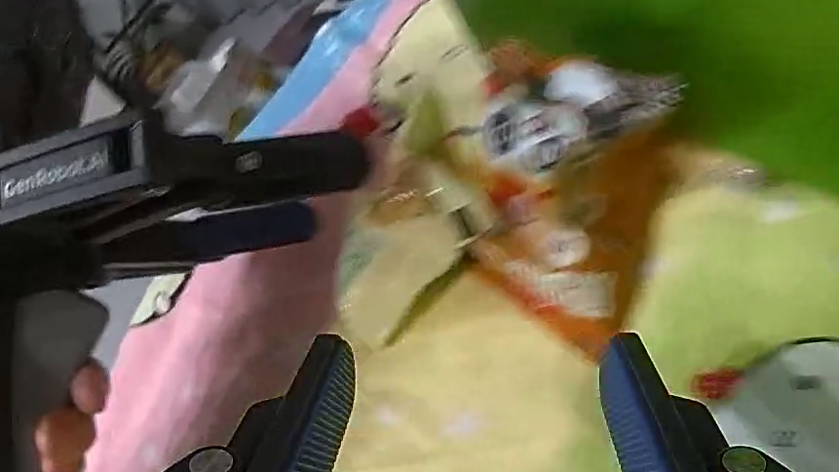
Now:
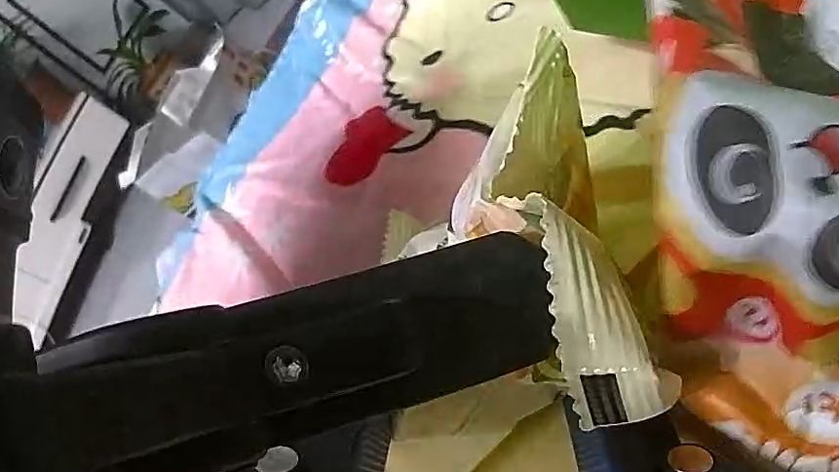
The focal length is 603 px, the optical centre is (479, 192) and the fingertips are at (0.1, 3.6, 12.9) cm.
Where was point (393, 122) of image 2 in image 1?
[371, 119]
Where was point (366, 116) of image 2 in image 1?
[353, 114]
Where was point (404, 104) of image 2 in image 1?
[381, 108]
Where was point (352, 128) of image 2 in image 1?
[348, 119]
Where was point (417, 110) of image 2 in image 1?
[388, 112]
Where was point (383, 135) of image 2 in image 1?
[367, 125]
